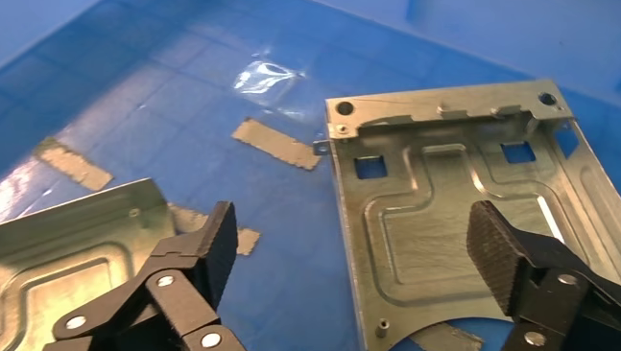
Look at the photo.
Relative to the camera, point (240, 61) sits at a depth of 41.3 centimetres.
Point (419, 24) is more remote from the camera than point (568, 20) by 7.9 centimetres.
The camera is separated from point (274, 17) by 45.0 centimetres.
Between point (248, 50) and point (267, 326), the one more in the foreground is point (267, 326).
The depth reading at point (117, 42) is 43.5 centimetres.
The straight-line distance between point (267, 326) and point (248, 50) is 27.2 centimetres.
